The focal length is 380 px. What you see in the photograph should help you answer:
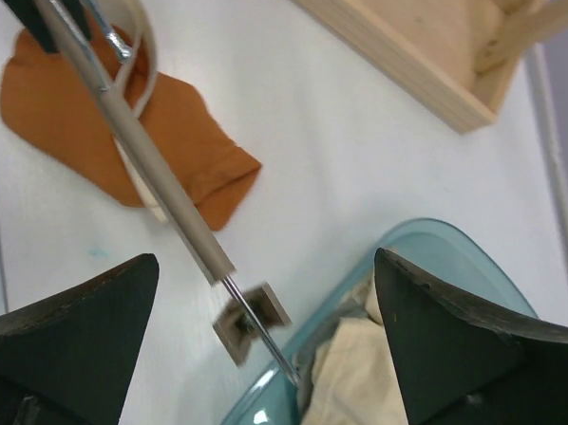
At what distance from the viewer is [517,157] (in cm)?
55.1

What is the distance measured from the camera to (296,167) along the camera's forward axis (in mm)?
432

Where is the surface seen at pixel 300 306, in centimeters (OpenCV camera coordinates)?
(1.8, 10.4, 41.6)

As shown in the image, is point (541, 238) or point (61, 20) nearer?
point (61, 20)

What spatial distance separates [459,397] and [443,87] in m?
0.455

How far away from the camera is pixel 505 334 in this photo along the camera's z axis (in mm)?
65

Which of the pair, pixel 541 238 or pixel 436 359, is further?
pixel 541 238

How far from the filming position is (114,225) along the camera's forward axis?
363mm

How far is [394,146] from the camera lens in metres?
0.481

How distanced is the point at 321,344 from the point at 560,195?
460 mm

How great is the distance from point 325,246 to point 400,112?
206mm

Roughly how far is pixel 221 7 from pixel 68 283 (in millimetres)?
336

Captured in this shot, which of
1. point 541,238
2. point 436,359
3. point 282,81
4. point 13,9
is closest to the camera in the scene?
point 436,359

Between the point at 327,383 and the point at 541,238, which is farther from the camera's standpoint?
the point at 541,238

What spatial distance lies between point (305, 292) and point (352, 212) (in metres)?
0.111

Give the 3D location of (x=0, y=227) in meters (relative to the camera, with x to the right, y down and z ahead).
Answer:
(-0.256, 0.013, 0.331)

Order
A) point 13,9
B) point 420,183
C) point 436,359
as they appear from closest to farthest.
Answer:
1. point 436,359
2. point 13,9
3. point 420,183

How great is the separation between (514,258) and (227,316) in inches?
20.05

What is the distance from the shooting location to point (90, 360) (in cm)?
9.6

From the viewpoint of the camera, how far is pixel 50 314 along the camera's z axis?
85 mm

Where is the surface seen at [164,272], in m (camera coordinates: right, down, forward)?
(-0.119, 0.060, 0.373)

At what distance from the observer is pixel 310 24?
0.458m

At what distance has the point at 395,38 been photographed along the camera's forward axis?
17.09 inches
